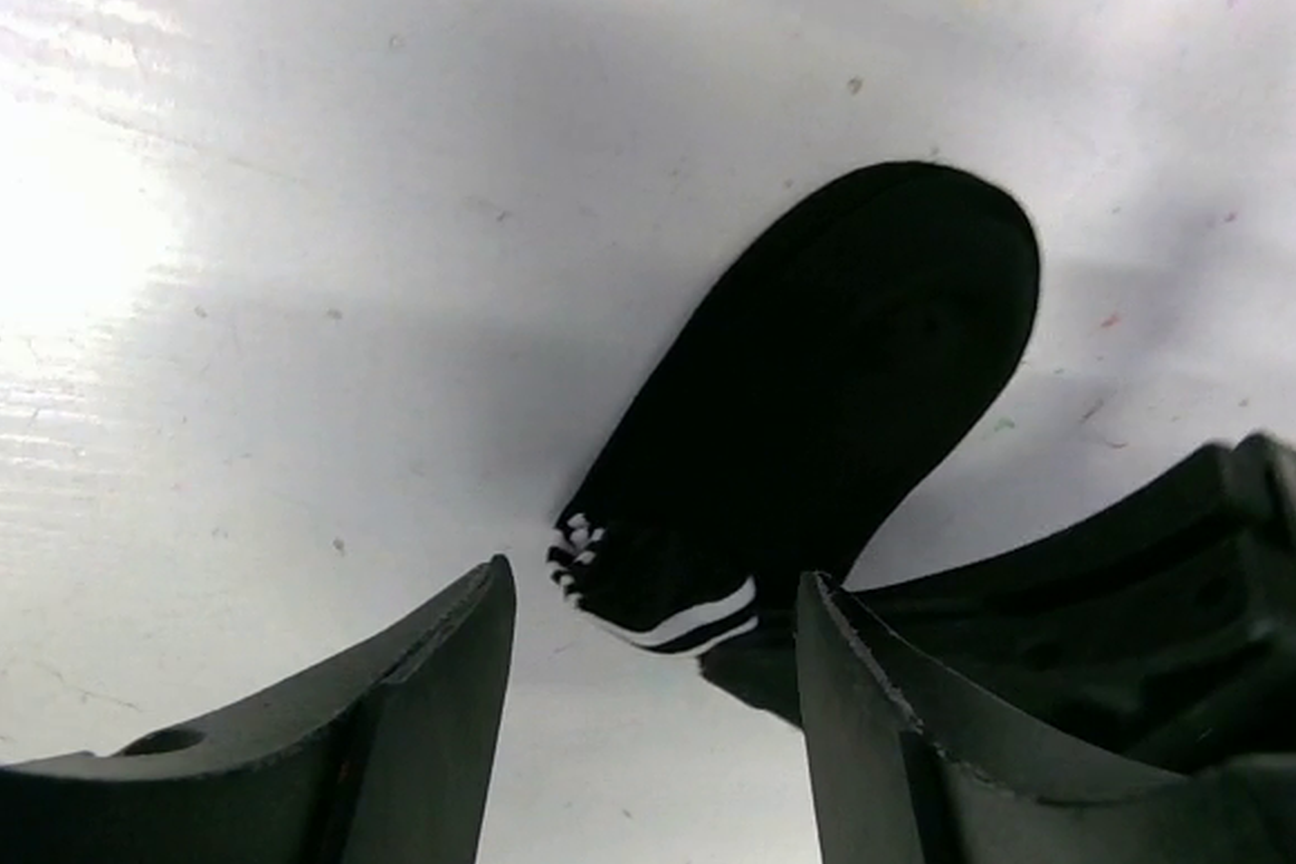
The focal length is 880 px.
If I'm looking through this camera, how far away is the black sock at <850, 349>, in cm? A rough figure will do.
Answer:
20 centimeters
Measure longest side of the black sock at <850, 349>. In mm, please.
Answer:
137 millimeters
